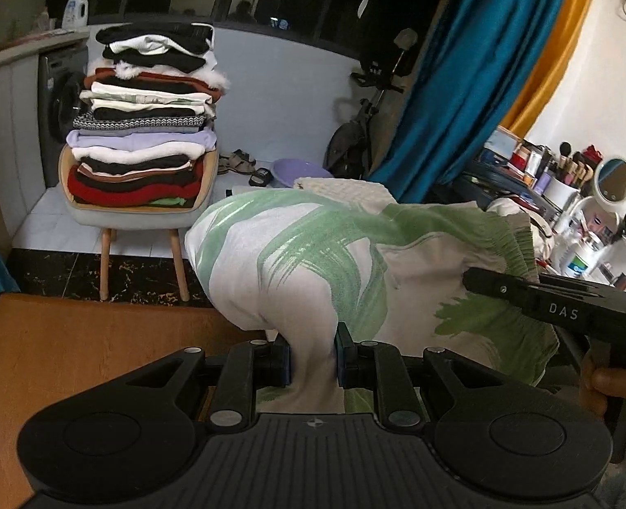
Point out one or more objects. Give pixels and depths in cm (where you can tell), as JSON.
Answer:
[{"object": "gathered elastic waistband", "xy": [513, 239]}, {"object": "purple basin", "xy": [300, 170]}, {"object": "pale chair", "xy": [141, 219], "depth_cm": 79.3}, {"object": "round mirror", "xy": [614, 184]}]

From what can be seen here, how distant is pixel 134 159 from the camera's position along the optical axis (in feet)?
2.400

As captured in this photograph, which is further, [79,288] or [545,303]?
[79,288]

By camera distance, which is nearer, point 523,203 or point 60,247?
point 523,203

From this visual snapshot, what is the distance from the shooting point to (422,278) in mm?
187

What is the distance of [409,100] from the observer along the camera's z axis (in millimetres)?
833

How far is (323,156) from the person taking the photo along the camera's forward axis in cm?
241.1

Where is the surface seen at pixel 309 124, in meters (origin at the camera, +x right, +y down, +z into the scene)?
(-0.025, -0.999, 2.203)

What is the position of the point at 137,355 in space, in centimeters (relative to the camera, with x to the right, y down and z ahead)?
(-59.1, 34.1, 86.2)

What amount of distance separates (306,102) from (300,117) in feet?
0.419

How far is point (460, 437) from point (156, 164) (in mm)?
915

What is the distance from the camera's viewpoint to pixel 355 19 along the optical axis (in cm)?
176.6

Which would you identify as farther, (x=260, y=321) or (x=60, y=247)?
(x=60, y=247)

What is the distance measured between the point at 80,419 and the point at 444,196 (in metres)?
0.990

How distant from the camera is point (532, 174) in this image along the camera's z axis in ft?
2.902

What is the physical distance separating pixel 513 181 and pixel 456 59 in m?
0.426

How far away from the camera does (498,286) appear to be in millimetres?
183

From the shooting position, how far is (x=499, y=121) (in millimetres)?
736
